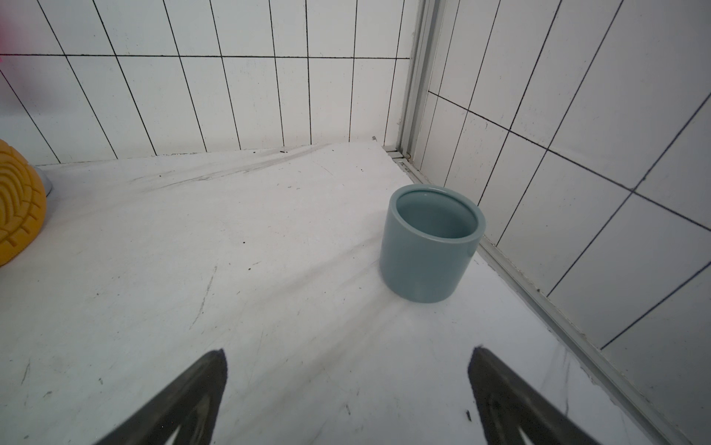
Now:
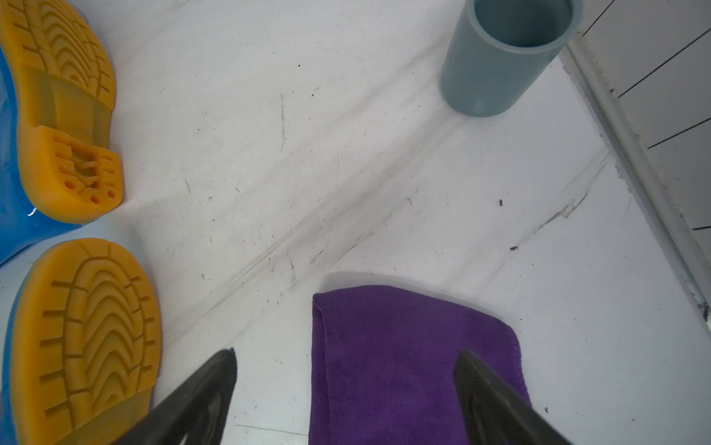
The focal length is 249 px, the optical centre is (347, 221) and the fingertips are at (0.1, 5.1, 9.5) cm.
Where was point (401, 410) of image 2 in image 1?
out of view
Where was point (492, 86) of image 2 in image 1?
[425, 270]
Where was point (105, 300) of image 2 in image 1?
out of view
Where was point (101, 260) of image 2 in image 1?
out of view
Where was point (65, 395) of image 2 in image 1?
out of view
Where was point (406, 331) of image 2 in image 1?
out of view
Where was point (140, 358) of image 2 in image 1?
out of view
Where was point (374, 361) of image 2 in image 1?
out of view
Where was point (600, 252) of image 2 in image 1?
out of view
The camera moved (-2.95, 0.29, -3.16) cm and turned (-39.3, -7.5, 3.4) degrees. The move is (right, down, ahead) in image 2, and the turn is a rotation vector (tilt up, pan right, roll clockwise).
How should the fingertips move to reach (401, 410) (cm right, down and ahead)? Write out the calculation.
Same point in image 1: out of view, so can't triangulate
Estimated depth ~ 18.7 cm
Right of the camera ~ 4.0 cm
Down from the camera ~ 13.2 cm
From the fingertips = (right, down, depth) - fingertips = (4.0, 13.2, 18.7) - (0.1, 5.1, 9.5) = (3.9, 8.1, 9.2) cm
Between the fingers? no
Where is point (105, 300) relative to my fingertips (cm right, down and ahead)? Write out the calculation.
Same point in image 1: out of view, so can't triangulate
Estimated depth ~ 18.1 cm
Right of the camera ~ -17.7 cm
Down from the camera ~ 5.3 cm
From the fingertips = (right, down, depth) - fingertips = (-17.7, 5.3, 18.1) - (0.1, 5.1, 9.5) = (-17.8, 0.2, 8.6) cm
Between the fingers? no
